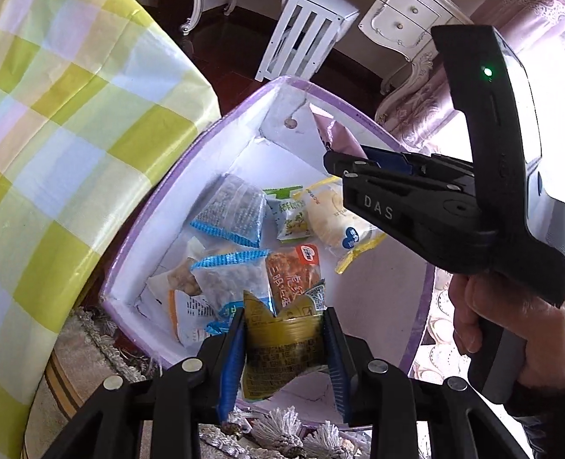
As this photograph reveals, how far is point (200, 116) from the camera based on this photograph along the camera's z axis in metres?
0.184

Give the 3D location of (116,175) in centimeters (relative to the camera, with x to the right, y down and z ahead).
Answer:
(-10.5, -3.6, 14.3)

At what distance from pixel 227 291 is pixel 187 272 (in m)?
0.059

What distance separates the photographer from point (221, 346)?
0.086 meters

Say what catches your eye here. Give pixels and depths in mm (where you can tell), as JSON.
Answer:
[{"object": "gold snack packet", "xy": [282, 352], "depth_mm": 100}, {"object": "yellow-green checked cloth", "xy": [37, 150]}, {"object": "pink packet", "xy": [337, 134], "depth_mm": 194}, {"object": "fringed rug", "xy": [284, 452], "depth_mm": 100}]

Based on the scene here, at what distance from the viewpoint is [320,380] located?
0.269 metres

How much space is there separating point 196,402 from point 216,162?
0.244 m

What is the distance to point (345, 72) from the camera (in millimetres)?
1428

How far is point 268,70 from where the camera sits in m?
1.042

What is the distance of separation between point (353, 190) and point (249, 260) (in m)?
0.141

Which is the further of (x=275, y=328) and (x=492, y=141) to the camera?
(x=275, y=328)

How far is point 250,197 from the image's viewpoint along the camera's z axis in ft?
0.897

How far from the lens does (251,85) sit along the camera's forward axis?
109.5 centimetres

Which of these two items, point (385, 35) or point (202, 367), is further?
point (385, 35)

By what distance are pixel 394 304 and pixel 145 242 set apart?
256mm

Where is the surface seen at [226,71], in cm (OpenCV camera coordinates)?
(-26.4, -75.0, 108.2)

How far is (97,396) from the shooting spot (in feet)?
0.171
